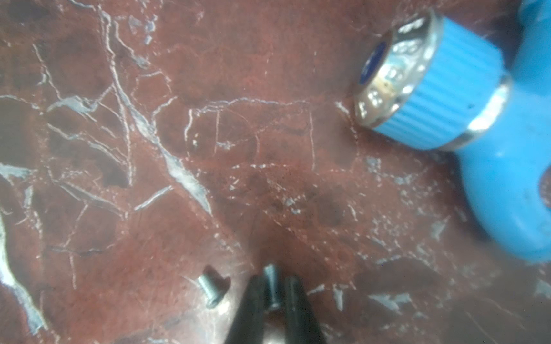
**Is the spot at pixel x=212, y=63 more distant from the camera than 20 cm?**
no

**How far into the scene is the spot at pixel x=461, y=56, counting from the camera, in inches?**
2 in

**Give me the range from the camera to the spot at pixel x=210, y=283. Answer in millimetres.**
102 mm

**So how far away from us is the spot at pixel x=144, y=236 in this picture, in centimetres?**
11 cm

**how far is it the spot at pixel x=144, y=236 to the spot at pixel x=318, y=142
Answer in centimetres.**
9 cm

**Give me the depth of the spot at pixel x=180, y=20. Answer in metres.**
0.11 m

